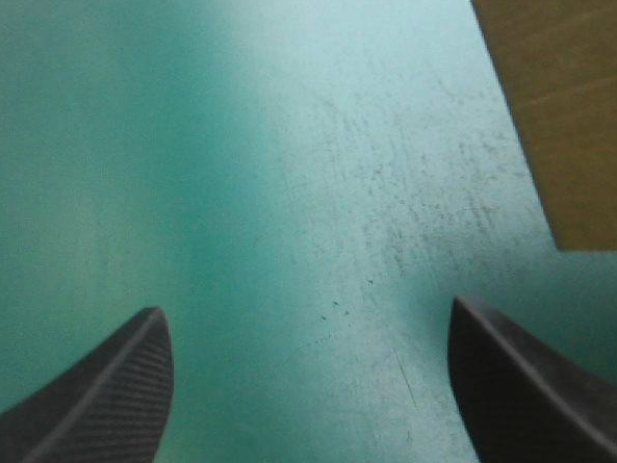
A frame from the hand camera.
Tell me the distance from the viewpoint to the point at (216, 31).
It's 504 millimeters away.

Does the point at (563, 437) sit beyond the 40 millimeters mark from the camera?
Yes

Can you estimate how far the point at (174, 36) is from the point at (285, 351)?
~337 millimeters

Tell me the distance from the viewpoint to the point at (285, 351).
356 millimeters or so.

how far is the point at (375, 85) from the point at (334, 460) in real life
I'd say 300 millimeters.

